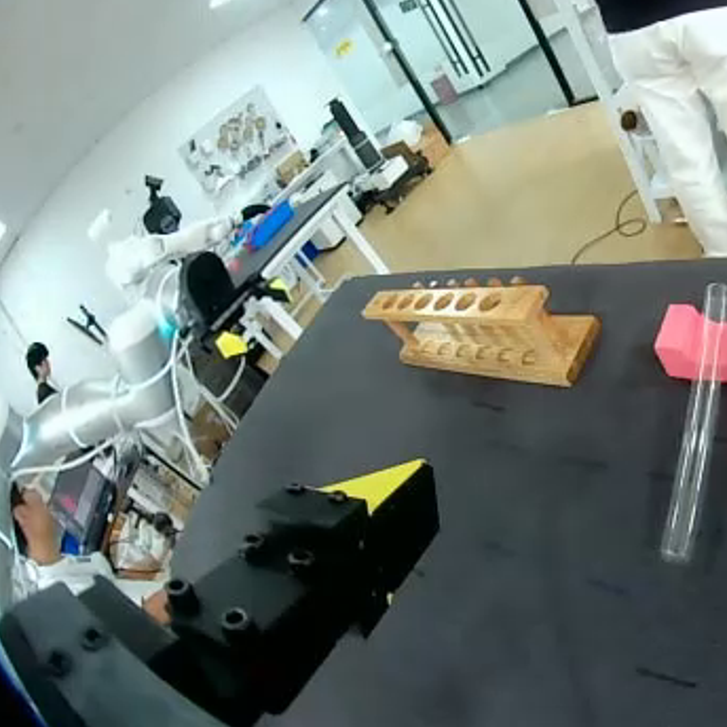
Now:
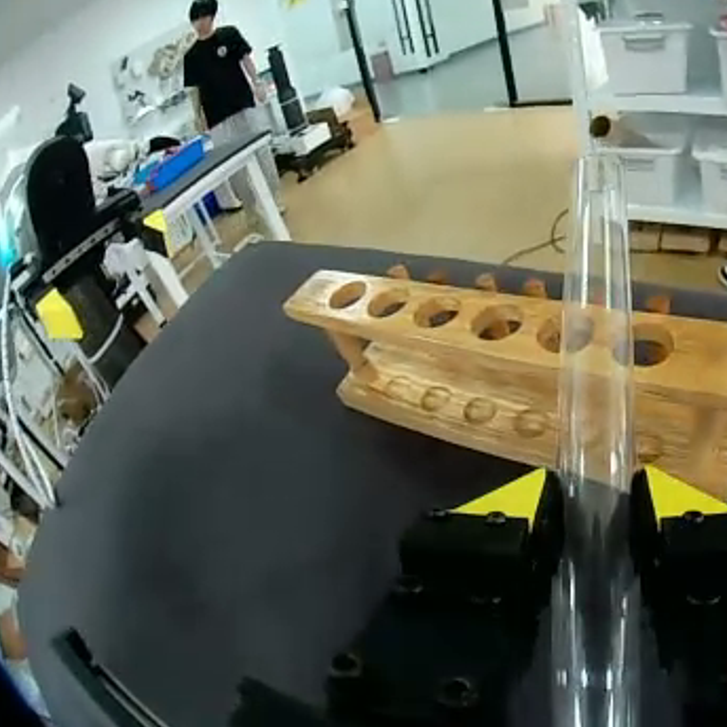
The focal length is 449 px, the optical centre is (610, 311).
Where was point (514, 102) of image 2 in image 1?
[572, 101]
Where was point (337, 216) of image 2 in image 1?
[426, 240]
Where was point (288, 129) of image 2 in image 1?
[366, 169]
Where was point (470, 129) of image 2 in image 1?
[537, 135]
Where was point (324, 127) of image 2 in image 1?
[400, 160]
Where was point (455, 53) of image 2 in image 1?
[506, 67]
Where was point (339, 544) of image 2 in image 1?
[397, 432]
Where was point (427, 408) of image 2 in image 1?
[442, 356]
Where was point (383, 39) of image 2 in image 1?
[437, 65]
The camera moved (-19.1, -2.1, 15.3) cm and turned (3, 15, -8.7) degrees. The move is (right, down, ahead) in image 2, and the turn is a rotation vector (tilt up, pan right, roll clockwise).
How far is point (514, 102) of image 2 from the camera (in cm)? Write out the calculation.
Same point in image 1: (572, 101)
Lens distortion: too large to triangulate
Depth ≈ 326.6 cm
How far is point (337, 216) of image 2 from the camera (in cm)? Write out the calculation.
Same point in image 1: (426, 240)
Lens distortion: too large to triangulate
Depth ≈ 220.9 cm
